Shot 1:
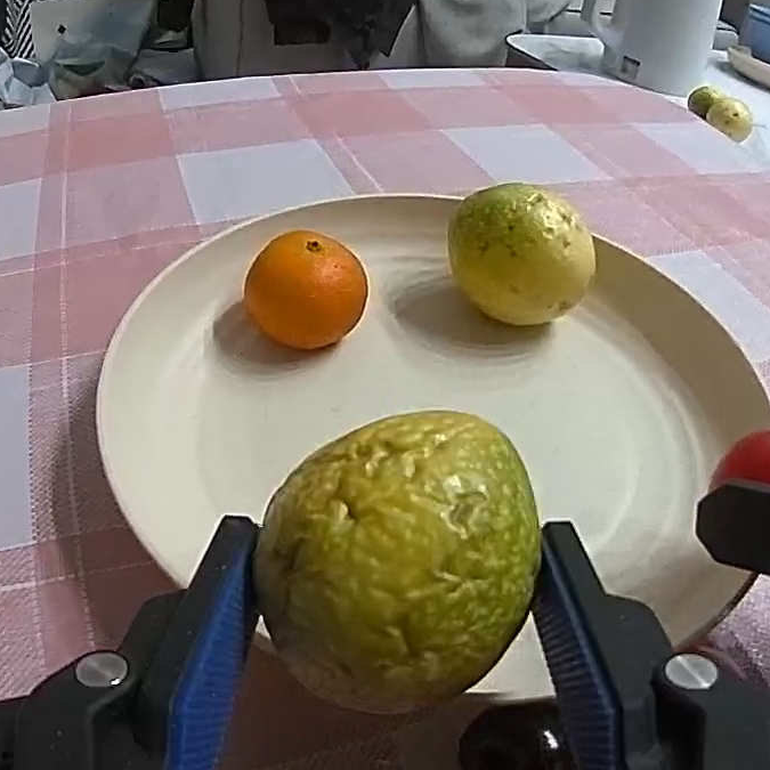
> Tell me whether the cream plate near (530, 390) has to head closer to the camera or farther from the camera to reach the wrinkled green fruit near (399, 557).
closer
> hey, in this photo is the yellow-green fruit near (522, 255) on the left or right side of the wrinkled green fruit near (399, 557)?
right
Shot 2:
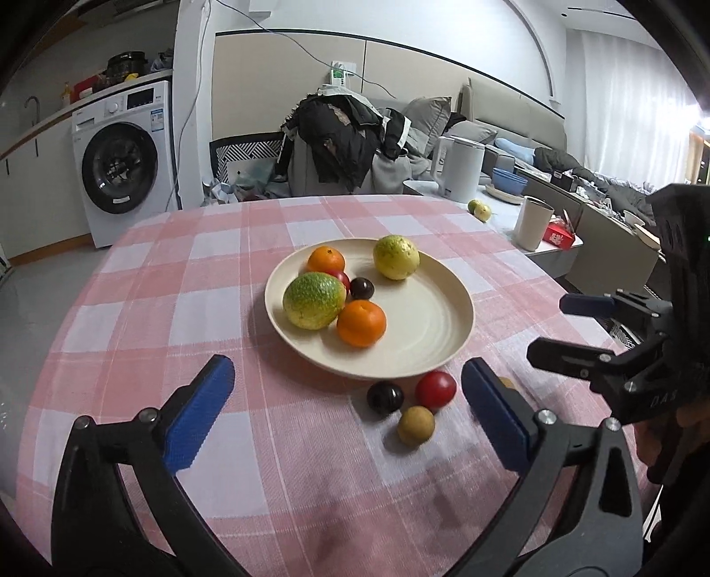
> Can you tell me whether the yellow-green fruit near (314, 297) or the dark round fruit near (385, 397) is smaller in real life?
dark round fruit
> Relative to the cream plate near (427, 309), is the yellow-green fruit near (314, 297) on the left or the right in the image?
left
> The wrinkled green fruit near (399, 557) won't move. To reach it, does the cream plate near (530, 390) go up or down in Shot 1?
down
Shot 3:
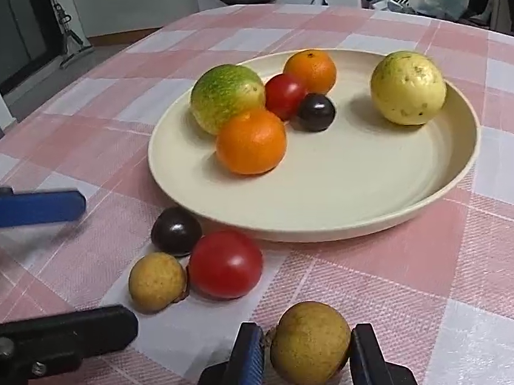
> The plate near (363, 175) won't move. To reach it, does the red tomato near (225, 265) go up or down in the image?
up
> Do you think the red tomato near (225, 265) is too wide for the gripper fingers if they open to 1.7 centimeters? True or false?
True
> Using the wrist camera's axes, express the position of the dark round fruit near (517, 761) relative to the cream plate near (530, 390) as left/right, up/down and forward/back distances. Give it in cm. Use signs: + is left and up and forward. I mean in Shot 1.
2.4, -8.1, -12.7
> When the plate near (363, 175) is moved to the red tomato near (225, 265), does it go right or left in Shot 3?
left
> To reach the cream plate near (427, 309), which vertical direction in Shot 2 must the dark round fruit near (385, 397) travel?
up
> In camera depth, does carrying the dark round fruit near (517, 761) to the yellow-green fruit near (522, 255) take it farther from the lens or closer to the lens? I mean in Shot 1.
farther
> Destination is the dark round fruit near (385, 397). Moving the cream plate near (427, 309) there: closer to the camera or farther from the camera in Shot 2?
closer
